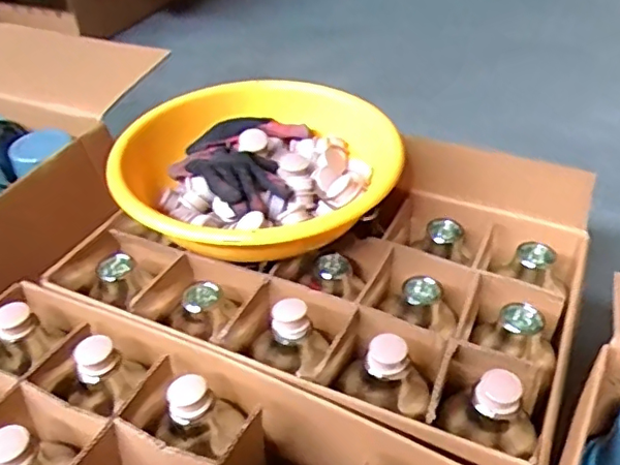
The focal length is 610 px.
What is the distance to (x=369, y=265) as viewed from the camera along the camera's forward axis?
31.40 inches

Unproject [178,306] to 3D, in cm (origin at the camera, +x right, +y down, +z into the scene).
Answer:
(-16.7, 9.4, 77.4)

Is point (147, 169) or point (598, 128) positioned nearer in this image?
point (147, 169)

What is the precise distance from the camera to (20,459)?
559 millimetres

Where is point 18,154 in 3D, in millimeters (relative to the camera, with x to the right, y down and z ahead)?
(-431, -115, 901)

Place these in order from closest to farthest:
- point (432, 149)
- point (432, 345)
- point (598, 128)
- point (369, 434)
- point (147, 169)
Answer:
point (369, 434) → point (432, 345) → point (147, 169) → point (432, 149) → point (598, 128)

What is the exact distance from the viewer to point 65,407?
610 mm

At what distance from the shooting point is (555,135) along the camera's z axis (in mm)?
2009

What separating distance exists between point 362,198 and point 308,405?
238mm

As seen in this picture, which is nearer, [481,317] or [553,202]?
[481,317]

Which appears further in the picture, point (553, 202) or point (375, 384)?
point (553, 202)

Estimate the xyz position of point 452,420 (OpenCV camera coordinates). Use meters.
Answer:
(0.148, 0.195, 0.636)

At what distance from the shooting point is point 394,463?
0.614 m

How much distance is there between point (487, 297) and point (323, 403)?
0.824 feet

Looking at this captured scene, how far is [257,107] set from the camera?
36.04 inches

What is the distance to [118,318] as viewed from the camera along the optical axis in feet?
2.272

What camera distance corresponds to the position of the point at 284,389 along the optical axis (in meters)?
0.652

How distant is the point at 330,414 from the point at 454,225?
318 mm

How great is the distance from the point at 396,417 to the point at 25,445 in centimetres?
35.2

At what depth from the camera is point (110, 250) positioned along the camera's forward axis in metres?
0.807

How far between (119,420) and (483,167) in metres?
0.746

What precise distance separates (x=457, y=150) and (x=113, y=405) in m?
0.693

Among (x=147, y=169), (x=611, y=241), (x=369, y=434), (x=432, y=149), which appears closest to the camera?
(x=369, y=434)
